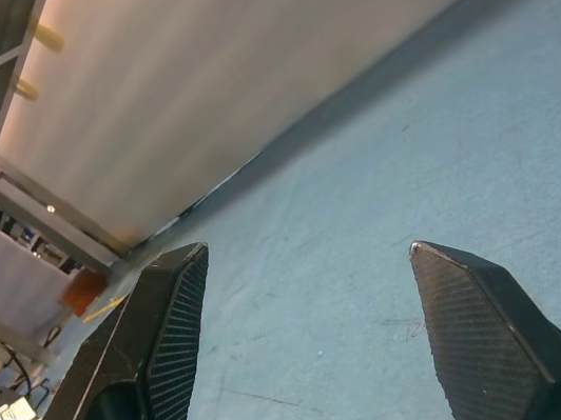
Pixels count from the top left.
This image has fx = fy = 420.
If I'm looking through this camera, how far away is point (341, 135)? 47.0 centimeters or so.
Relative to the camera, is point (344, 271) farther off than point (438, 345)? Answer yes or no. yes
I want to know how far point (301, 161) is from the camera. 51.5 centimeters from the camera.
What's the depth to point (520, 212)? Roughly 21.1 centimeters from the viewpoint.
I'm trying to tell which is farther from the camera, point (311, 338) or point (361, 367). Point (311, 338) is the farther one.
